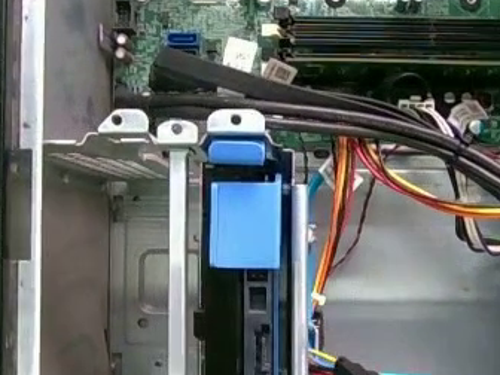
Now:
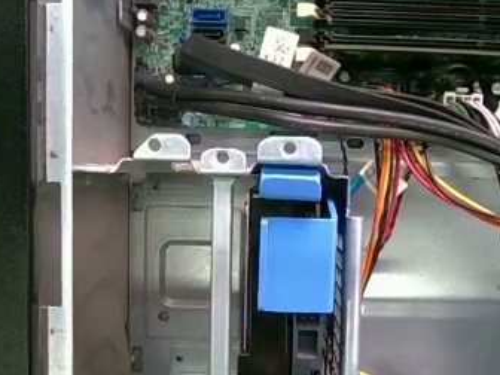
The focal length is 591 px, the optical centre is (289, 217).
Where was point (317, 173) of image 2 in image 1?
[262, 143]
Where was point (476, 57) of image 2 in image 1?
[427, 66]
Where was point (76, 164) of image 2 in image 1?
[47, 138]
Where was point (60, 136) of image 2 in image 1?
[32, 108]
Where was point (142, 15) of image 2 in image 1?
[121, 39]
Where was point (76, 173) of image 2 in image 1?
[48, 147]
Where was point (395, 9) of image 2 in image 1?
[352, 29]
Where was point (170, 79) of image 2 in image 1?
[146, 94]
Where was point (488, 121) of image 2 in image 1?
[438, 122]
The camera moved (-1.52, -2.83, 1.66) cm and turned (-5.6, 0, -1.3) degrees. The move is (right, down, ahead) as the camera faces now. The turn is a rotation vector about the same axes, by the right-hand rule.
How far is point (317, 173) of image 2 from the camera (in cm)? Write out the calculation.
In image 1: (262, 143)
Lens distortion: small
With the camera's turn undone = (262, 143) rotated by (5.6, 0, 1.3) degrees = (264, 83)
Disparity in y = 83 − 173 = -90 px
Pixels from centre = 83 − 217 = -134 px
Depth = (focal length × move down − pixels from centre × move ahead) ÷ disparity = (591 × (-2.83) − (-134) × 1.66) ÷ (-90) = (-1672.53 − (-222.44)) ÷ (-90) = -1450.09 ÷ (-90) = 16.1 cm
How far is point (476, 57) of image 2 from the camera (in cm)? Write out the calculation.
In image 1: (427, 66)
Lens distortion: small
With the camera's turn undone = (427, 66) rotated by (5.6, 0, 1.3) degrees = (435, 6)
Disparity in y = 6 − 57 = -51 px
Pixels from centre = 6 − 217 = -211 px
Depth = (focal length × move down − pixels from centre × move ahead) ÷ disparity = (591 × (-2.83) − (-211) × 1.66) ÷ (-51) = (-1672.53 − (-350.26)) ÷ (-51) = -1322.27 ÷ (-51) = 25.9 cm
